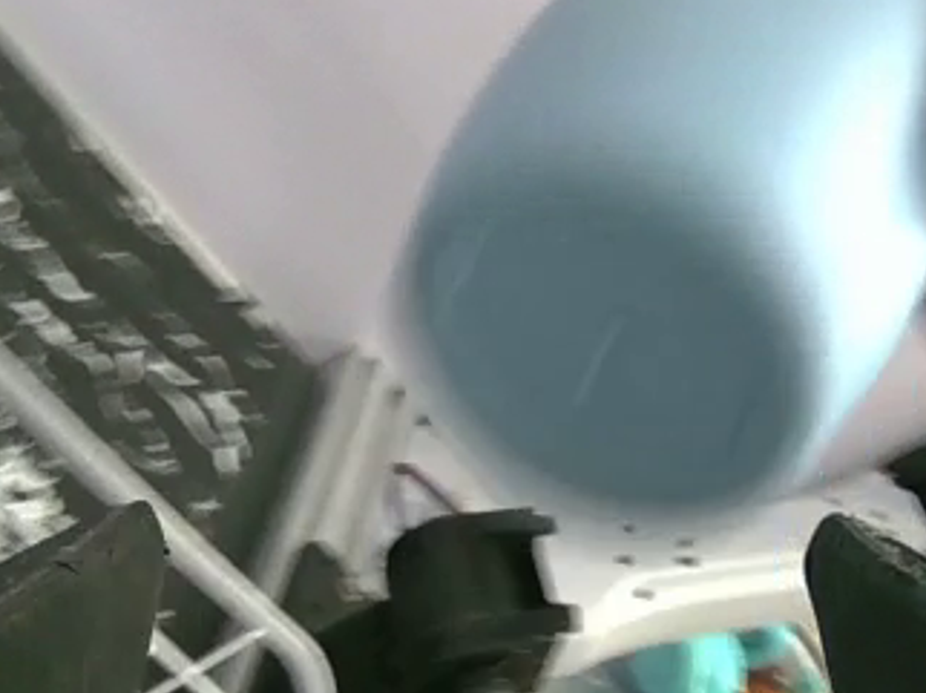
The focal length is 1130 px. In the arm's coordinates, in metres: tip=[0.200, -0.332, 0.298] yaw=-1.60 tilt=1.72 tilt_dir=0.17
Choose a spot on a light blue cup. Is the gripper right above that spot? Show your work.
Light blue cup: pixel (685, 228)
Spot straight below the gripper: left of the picture
Gap right in the picture ≈ -0.019 m (measured in the arm's xy plane; from this camera angle, the point appears right of the landing spot)
Gap up in the picture ≈ 0.009 m
Picture right, in the arm's axes = (cos(yaw), sin(yaw)) = (cos(-1.60), sin(-1.60)) = (-0.029, -1.000)
Picture up, in the arm's axes = (-sin(yaw), cos(yaw)) = (1.000, -0.029)
Move = gap right · picture right + gap up · picture up = -0.019 · (-0.029, -1.000) + 0.009 · (1.000, -0.029) = (0.010, 0.019) m
Goal = tip + move = (0.200, -0.332) + (0.010, 0.019) = (0.210, -0.313) m
Length of the move = √(0.010² + 0.019²) = 0.021 m
Lined up (within 0.02 m)? 0.021 ≥ 0.02, so no
